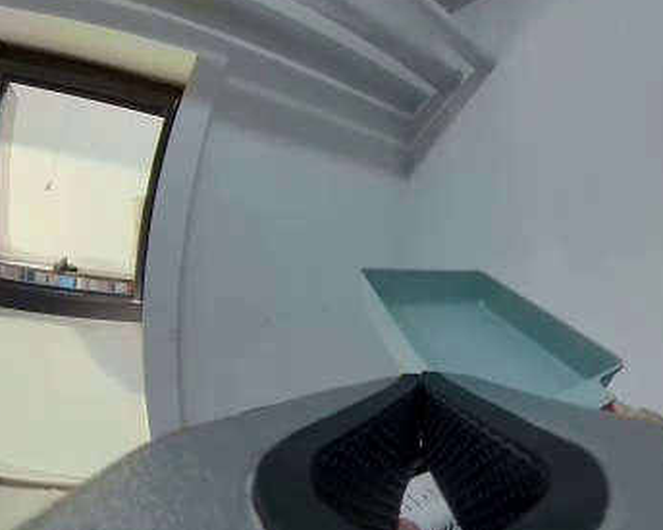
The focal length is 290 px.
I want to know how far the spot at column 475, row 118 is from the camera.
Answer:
104.6 cm
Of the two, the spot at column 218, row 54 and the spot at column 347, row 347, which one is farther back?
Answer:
the spot at column 347, row 347
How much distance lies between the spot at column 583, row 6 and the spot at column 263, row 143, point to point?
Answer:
137.7 cm
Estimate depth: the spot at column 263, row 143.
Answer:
111.1 cm
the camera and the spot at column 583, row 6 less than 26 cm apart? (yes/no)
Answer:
no
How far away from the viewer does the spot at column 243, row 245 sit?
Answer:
110.8 cm
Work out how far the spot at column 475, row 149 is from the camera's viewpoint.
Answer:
104.1 cm
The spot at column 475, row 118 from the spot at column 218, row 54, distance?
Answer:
107.6 cm
